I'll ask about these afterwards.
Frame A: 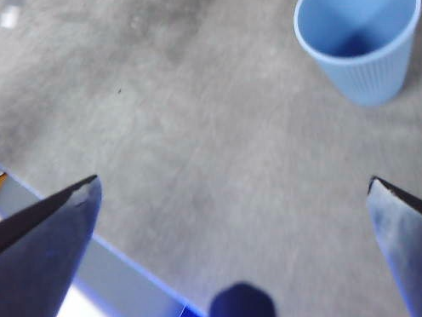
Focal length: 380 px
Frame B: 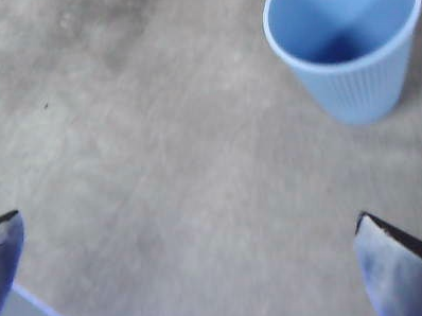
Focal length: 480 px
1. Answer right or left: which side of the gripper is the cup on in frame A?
right
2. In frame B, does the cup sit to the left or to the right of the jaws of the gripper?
right
